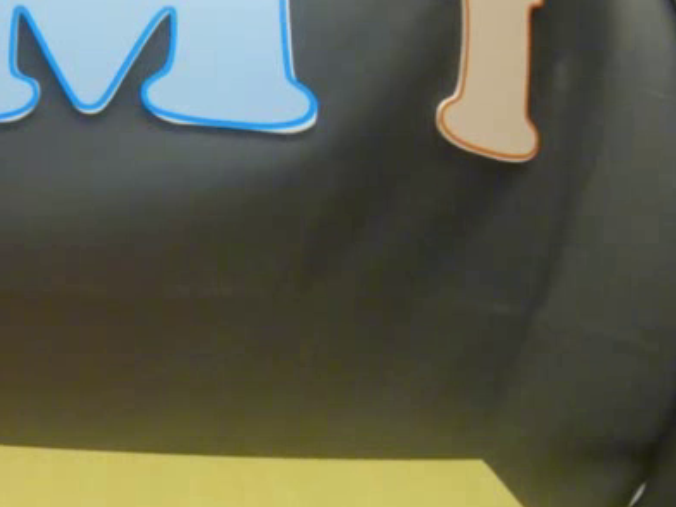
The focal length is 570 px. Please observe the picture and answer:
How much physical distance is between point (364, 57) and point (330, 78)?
47 mm

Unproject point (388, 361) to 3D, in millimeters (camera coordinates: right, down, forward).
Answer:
(55, 123, 575)

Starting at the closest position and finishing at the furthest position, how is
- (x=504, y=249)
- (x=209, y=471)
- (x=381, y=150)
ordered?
(x=209, y=471)
(x=381, y=150)
(x=504, y=249)

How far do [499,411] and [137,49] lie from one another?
1.899 ft

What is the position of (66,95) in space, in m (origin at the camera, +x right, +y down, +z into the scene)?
(-0.212, -0.168, 0.425)

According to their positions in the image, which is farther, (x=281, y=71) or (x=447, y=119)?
(x=447, y=119)

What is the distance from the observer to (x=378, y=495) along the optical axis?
50.6 centimetres

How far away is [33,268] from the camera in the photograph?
16.77 inches

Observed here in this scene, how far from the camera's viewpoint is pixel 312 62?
499mm

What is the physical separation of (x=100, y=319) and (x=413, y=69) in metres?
0.41

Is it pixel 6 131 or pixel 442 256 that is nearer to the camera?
pixel 6 131

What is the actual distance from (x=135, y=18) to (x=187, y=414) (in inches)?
17.04

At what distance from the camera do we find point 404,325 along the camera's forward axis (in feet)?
1.88

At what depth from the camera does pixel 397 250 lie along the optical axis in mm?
557

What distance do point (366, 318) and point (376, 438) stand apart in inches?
6.23

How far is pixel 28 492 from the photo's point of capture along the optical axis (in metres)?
0.37

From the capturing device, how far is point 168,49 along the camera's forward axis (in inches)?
17.82

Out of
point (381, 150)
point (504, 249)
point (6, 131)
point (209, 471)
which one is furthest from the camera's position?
point (504, 249)

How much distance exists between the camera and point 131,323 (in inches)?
18.36

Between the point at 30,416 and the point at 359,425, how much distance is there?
1.138ft

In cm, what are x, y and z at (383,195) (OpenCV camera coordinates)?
(4.7, -6.5, 54.3)

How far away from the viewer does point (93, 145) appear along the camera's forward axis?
1.434 ft

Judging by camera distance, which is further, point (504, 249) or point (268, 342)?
point (504, 249)
